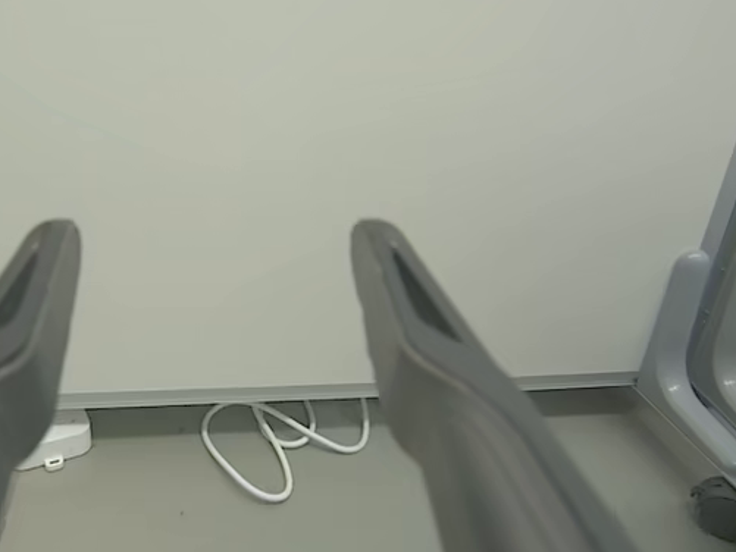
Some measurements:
Q: From the camera, how far is the point at column 710, row 332?
a. 94 centimetres b. 56 centimetres c. 33 centimetres
A: a
Q: From the camera, how far is the point at column 667, row 370?
a. 94 centimetres b. 202 centimetres
A: a
Q: From the camera, how far is the point at column 511, row 97?
a. 11 centimetres b. 21 centimetres c. 72 centimetres d. 38 centimetres
A: c
Q: From the camera, how far is the point at column 301, row 200?
a. 71 centimetres b. 153 centimetres
A: a
Q: From the camera, how far is the point at column 347, row 516?
a. 173 centimetres b. 79 centimetres
A: b
Q: From the camera, how far is the point at column 673, row 417?
a. 140 centimetres b. 91 centimetres
A: b
